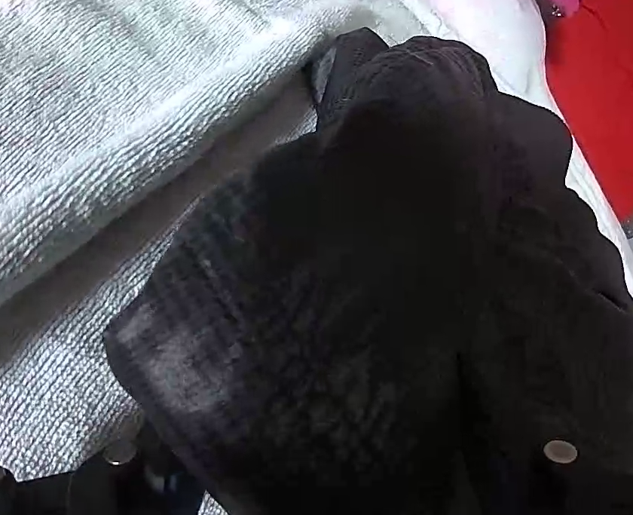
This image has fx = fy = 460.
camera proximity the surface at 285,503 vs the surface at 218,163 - The surface at 285,503.
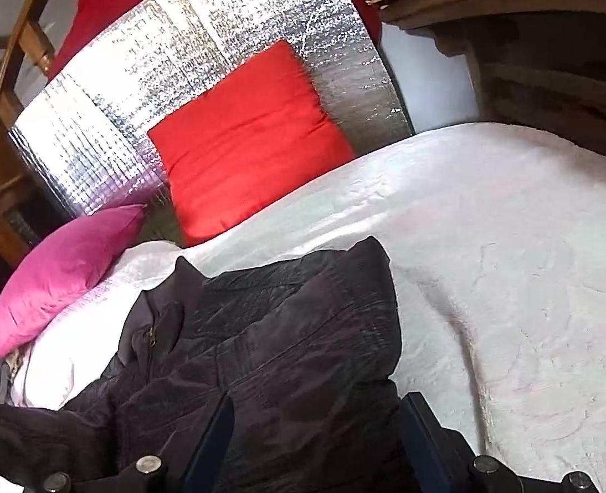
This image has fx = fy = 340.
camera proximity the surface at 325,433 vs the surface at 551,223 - The surface at 325,433.
